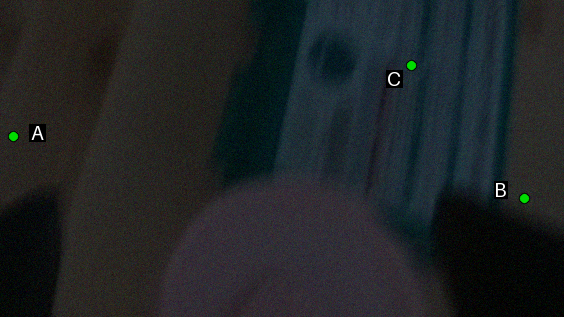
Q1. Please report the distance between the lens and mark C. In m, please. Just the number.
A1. 0.291

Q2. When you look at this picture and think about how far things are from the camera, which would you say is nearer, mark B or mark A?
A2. mark A

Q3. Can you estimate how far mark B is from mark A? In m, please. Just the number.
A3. 0.257

